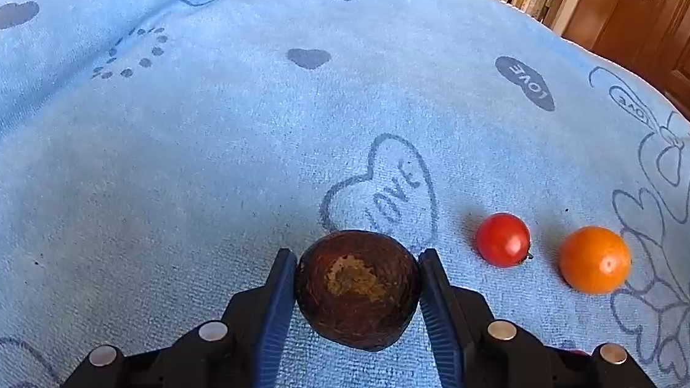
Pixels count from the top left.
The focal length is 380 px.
Select the object that is smaller in real life: the dark brown wrinkled fruit at pixel column 357, row 285 or the red tomato at pixel column 500, row 238.
[a] the red tomato
[b] the dark brown wrinkled fruit
[a]
The red tomato at pixel column 500, row 238 is the destination. Which way should the dark brown wrinkled fruit at pixel column 357, row 285 be pushed: left or right?
[a] right
[b] left
[a]
Depth from the camera, the orange at pixel column 592, row 257 as reference: is the dark brown wrinkled fruit at pixel column 357, row 285 closer or farther?
[a] closer
[b] farther
[a]
